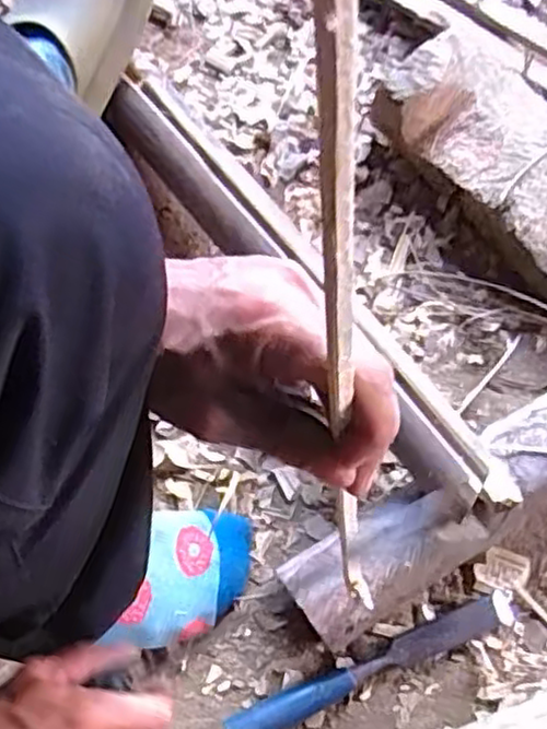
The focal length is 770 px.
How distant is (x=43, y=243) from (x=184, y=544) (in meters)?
0.400

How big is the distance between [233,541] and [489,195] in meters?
0.337

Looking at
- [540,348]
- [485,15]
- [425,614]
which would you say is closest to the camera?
[425,614]

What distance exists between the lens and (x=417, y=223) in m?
0.677

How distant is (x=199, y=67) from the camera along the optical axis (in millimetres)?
748

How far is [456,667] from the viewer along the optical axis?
1.788ft

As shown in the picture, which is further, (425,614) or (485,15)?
(485,15)

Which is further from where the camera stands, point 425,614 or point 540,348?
point 540,348

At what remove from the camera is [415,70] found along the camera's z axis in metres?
0.652

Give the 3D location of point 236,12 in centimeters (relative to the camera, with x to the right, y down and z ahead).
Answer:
(-3.2, -30.6, 77.4)

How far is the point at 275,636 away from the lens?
555mm

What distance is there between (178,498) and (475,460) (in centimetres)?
23.0

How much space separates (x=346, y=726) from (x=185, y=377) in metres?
0.364

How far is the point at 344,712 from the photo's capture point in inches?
21.01

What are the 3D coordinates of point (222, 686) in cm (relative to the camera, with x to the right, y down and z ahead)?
(-3.8, 24.2, 54.2)

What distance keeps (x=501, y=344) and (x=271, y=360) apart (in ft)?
1.352

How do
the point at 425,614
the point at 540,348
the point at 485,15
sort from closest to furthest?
the point at 425,614 < the point at 540,348 < the point at 485,15

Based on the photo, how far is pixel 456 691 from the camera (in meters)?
0.539

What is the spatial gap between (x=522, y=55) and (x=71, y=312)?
628 millimetres

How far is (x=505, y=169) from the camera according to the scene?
64.7 centimetres

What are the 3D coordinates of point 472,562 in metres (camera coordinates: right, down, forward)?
(0.151, 0.151, 0.565)

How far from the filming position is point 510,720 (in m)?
0.485

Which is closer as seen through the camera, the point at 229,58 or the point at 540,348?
the point at 540,348
